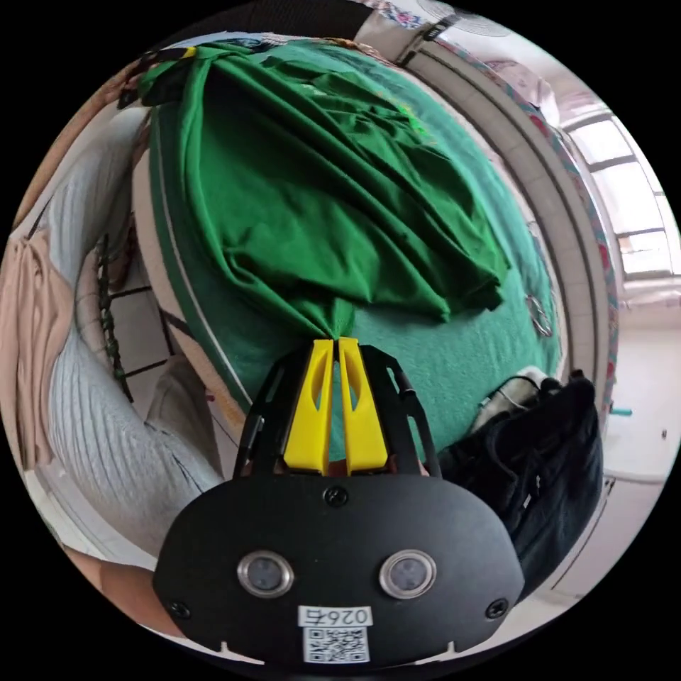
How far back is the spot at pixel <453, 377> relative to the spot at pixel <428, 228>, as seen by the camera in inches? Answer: ~3.3 inches.
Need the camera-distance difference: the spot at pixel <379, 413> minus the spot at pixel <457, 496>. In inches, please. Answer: ~1.3 inches.
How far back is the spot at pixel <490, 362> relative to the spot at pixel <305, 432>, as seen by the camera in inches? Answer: ~10.1 inches.
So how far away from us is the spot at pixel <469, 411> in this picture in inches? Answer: ~12.1 inches.
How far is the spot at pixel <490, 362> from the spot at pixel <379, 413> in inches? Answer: ~14.8 inches.
